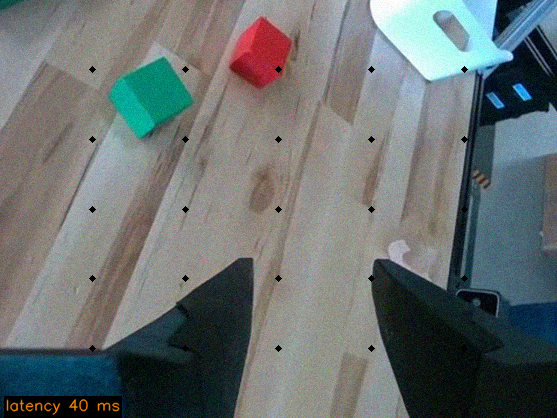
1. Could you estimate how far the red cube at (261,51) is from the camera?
10.1 inches.
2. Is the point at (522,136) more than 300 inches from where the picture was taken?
No.
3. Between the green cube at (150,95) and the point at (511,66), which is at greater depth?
The point at (511,66).
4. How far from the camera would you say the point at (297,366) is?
11.2 inches.
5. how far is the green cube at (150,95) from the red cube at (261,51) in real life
3.5 inches.
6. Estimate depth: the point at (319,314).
11.9 inches.
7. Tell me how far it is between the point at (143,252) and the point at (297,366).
5.7 inches.
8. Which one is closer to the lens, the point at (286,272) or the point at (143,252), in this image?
The point at (143,252).
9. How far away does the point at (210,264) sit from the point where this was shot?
9.9 inches.
